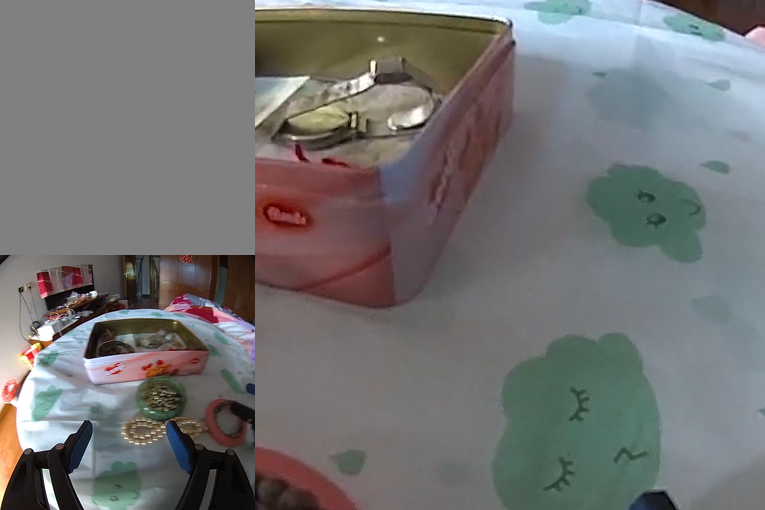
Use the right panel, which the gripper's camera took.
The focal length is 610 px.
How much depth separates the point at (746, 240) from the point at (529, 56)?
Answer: about 13.1 cm
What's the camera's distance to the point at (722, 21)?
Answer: about 270.7 cm
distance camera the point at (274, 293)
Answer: about 18.4 cm
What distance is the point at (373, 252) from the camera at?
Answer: about 16.9 cm
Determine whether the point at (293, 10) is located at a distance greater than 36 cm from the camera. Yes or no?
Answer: no
